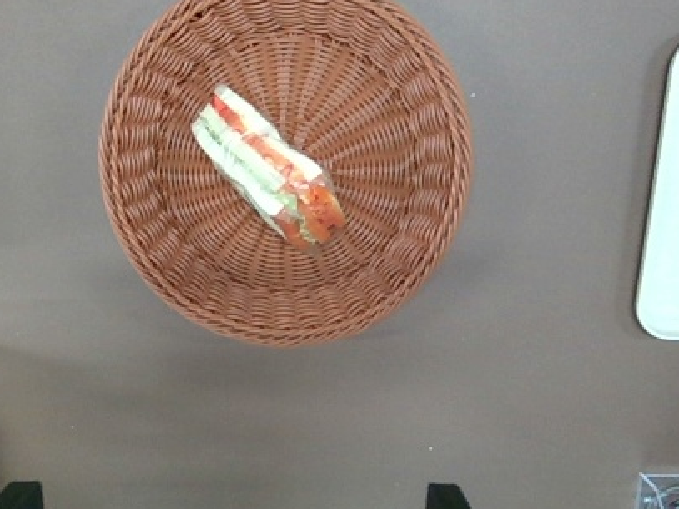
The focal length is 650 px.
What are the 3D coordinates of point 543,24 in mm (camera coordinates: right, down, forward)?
(165, -187, 550)

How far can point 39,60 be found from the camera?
538 mm

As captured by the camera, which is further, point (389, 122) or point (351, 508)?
point (351, 508)

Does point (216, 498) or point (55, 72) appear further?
point (216, 498)

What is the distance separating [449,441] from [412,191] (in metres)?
0.25

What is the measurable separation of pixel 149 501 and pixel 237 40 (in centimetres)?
44.7

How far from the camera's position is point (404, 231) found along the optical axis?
1.837 ft

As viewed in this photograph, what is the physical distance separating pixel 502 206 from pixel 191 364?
31.8 centimetres

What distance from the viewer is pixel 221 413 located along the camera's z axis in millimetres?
610

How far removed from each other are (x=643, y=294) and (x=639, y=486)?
0.645ft

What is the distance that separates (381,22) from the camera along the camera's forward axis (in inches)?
19.77

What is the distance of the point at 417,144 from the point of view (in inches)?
21.66

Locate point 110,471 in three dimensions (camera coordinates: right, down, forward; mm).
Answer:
(-228, 216, 619)

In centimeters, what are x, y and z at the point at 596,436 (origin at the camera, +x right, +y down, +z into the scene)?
(24.4, 17.4, 62.9)

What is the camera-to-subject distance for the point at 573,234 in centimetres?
58.7

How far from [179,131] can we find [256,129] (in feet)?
0.33

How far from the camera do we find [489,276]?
1.943 ft

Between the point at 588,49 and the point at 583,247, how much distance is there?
167mm

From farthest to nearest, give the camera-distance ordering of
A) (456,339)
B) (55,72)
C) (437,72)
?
(456,339) > (55,72) > (437,72)

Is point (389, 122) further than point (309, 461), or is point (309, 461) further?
point (309, 461)

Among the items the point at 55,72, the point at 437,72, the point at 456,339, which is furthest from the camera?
the point at 456,339

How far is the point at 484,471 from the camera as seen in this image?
0.63 metres

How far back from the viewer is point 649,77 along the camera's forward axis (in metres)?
0.56
